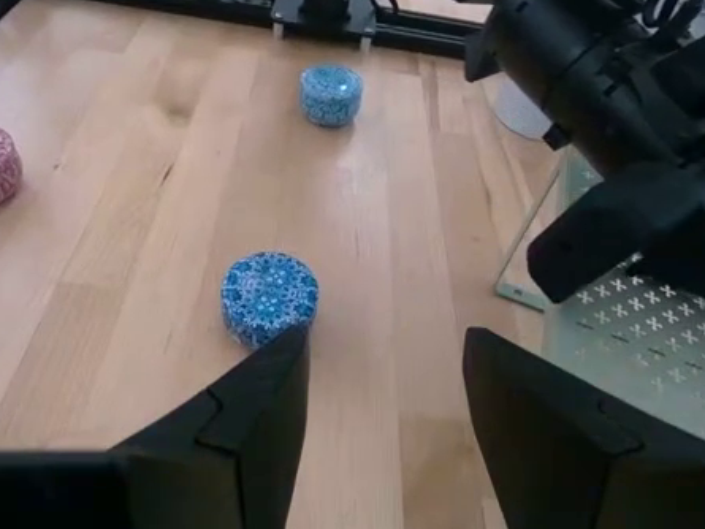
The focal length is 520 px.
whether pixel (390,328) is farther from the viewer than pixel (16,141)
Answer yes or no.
no
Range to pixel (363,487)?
about 0.292 m
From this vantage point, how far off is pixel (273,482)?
about 0.076 m
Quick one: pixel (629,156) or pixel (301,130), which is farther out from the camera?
pixel (301,130)
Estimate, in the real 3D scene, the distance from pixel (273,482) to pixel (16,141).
about 0.463 m
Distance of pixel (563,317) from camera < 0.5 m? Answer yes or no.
yes
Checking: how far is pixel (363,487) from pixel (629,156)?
about 0.220 m
